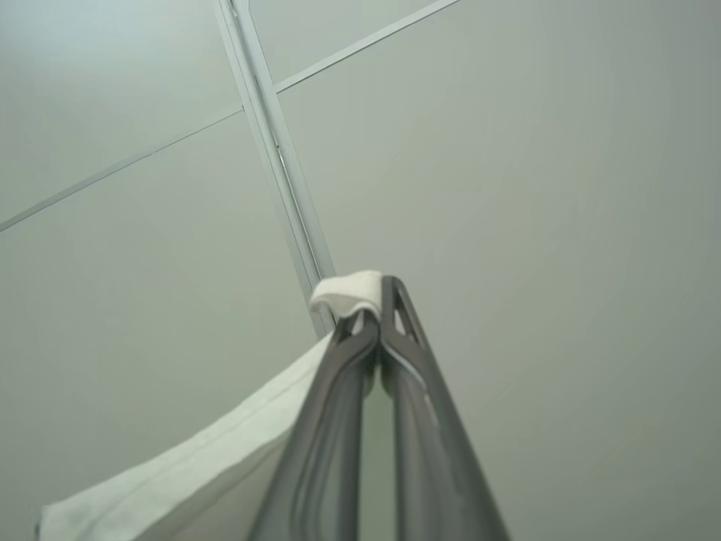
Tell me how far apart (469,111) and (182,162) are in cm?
56.5

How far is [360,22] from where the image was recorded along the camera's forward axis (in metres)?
0.663

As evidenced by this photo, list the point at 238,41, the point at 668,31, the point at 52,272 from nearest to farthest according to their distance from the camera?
the point at 668,31, the point at 238,41, the point at 52,272

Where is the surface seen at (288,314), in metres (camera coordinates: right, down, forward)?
(-0.134, 0.082, 0.701)

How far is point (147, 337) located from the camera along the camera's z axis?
76.6cm

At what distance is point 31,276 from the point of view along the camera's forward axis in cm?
84.0

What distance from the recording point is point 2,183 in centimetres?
86.1

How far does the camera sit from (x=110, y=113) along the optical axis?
788mm

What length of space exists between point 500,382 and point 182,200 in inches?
27.18

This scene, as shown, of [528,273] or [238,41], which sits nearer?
[528,273]

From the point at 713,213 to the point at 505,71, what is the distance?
399mm

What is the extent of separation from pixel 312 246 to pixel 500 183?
353mm

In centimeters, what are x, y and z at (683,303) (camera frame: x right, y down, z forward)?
(49.6, 5.0, 52.3)

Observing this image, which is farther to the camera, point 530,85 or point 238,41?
point 238,41

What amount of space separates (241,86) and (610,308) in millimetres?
766

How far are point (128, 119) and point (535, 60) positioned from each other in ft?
2.618

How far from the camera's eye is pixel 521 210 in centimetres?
59.7

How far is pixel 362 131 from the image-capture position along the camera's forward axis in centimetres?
67.5

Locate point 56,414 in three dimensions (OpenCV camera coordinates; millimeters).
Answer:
(-653, 310, 810)

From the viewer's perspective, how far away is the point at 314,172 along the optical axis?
0.699 meters

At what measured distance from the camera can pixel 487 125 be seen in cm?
61.3

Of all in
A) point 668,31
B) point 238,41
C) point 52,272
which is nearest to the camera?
point 668,31

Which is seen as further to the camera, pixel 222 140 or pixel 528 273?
pixel 222 140
